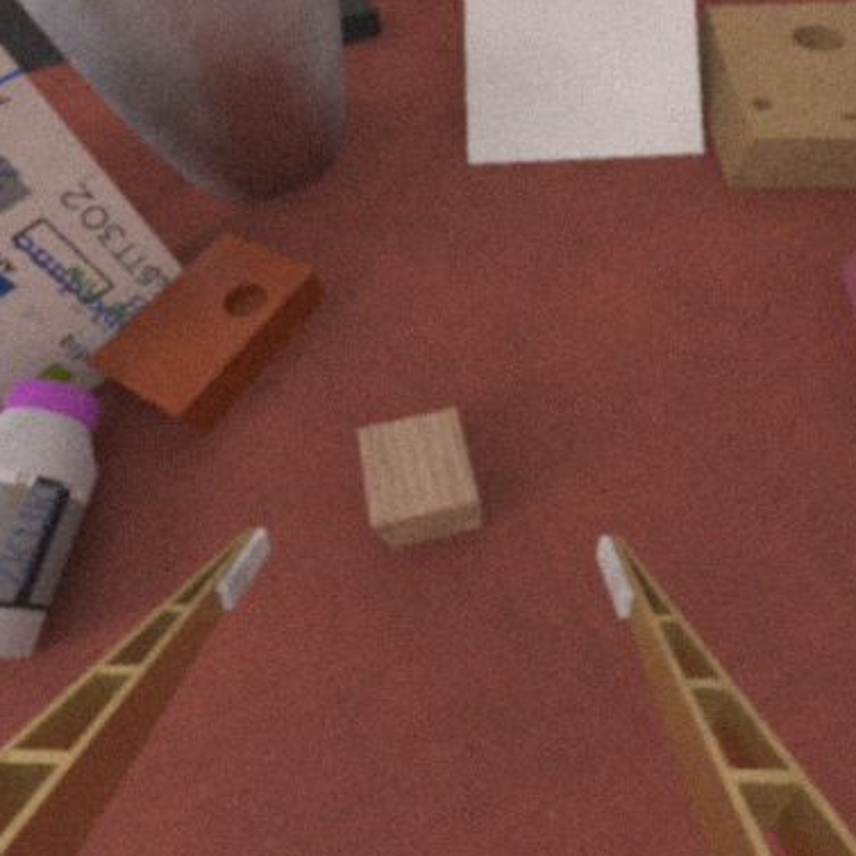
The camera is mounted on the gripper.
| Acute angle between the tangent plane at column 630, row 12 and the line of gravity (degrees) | 68 |
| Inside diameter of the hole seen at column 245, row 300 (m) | 0.022 |
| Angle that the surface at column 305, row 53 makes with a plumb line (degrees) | 10 |
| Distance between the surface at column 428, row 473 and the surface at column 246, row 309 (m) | 0.143 |
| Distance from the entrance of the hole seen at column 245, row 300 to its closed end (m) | 0.007 |
